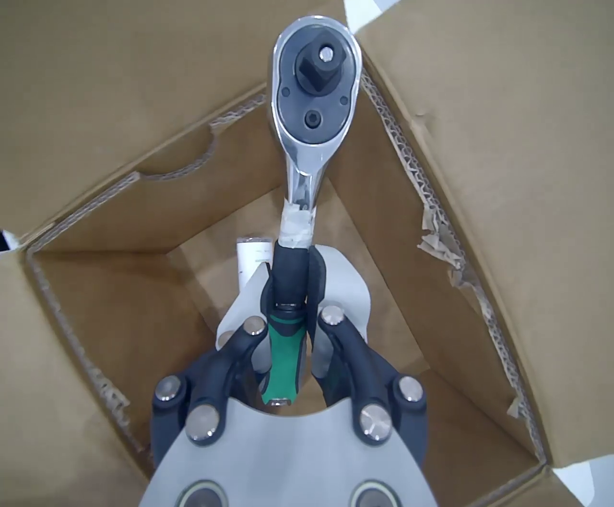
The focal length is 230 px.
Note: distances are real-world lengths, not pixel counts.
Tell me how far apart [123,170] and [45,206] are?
1.87 inches

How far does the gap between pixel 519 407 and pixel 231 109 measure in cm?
24.3

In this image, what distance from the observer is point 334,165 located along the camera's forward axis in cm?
22.5

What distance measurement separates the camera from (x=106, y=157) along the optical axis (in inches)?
4.46

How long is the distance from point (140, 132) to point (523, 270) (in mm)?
205

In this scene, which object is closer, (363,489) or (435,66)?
(363,489)

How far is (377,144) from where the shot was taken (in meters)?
0.135

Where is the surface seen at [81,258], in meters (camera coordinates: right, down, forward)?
(-0.160, 0.002, 0.164)

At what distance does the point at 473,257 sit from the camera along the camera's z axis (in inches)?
4.59

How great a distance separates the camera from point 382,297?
0.275 meters

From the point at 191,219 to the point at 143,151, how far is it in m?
0.104

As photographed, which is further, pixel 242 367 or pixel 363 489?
pixel 242 367

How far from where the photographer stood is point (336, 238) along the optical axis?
0.273m

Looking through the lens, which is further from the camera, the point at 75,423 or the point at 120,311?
the point at 120,311

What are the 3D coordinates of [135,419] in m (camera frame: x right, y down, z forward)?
(-0.106, 0.105, 0.145)

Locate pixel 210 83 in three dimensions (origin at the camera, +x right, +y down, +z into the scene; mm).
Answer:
(-44, -84, 107)

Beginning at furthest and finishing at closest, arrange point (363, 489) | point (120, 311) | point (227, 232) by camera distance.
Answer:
point (227, 232)
point (120, 311)
point (363, 489)

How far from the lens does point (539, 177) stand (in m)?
0.099

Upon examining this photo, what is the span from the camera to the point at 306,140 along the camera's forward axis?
8.1cm

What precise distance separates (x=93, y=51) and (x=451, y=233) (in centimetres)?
18.1

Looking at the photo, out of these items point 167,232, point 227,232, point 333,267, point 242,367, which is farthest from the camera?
point 227,232

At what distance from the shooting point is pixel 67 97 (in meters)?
0.089

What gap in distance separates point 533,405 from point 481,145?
0.487ft
